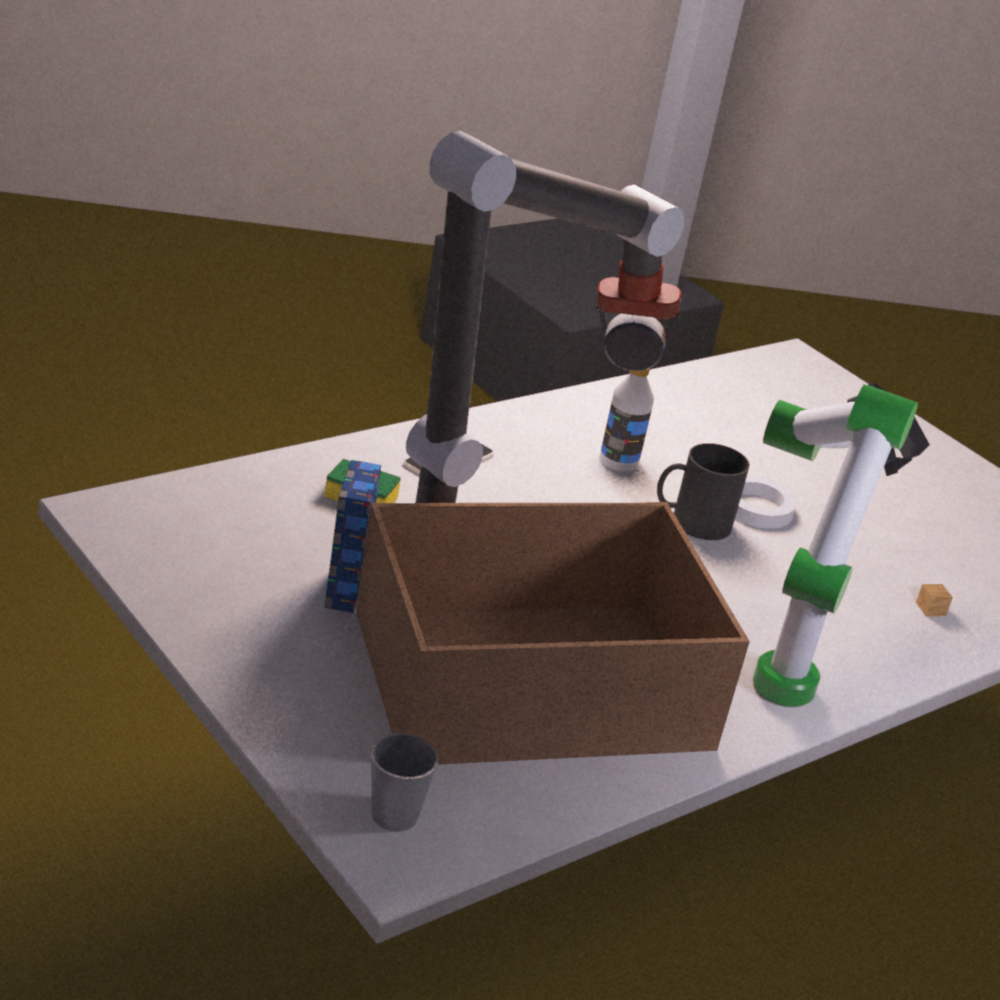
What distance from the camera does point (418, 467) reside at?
2.51 meters

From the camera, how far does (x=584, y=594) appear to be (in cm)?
226.5

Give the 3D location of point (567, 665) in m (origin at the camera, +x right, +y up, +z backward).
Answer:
(0.078, -0.190, -1.932)

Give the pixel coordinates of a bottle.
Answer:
[627,422]

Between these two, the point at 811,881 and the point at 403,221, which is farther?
the point at 403,221

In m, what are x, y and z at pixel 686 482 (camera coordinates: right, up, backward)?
(0.274, 0.026, -2.464)

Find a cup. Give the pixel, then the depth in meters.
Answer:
(400, 779), 1.807 meters

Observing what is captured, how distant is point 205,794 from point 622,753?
43.12 inches

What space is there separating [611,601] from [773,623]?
233 mm

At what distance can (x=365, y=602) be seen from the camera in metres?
2.14

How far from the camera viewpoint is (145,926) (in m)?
2.62

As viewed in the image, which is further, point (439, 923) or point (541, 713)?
point (439, 923)

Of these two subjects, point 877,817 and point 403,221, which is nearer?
point 877,817

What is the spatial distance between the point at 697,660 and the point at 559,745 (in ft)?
0.63

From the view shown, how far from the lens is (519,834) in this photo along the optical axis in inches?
74.40

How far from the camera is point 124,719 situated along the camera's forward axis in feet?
9.90

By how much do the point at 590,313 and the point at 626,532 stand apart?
1.90 meters

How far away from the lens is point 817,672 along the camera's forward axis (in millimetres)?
2185

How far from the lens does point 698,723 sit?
6.684ft
